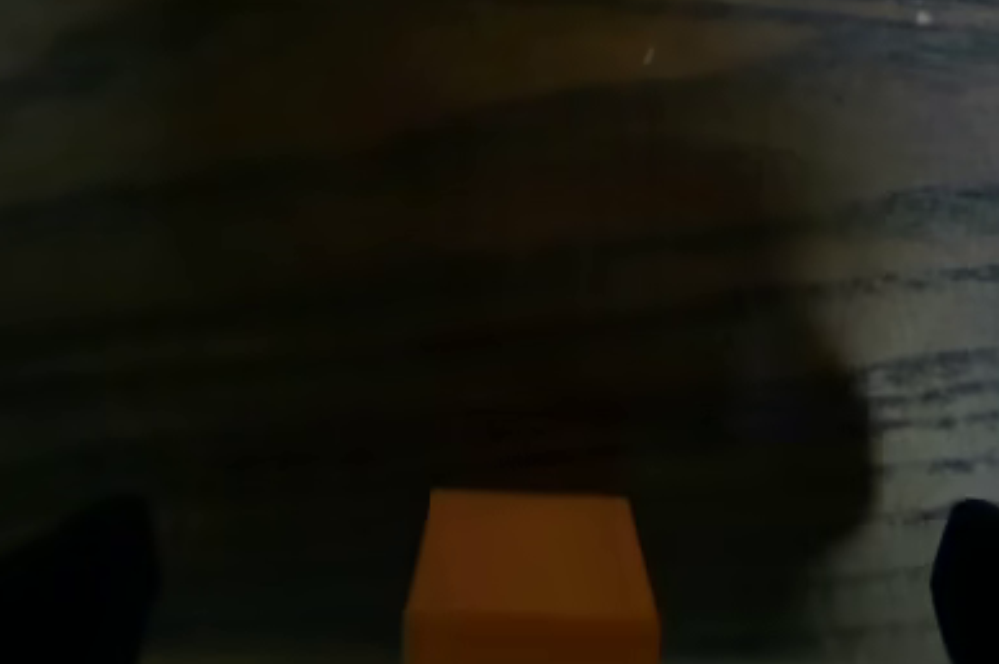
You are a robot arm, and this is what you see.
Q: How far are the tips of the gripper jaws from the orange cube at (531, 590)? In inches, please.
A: 0.4in
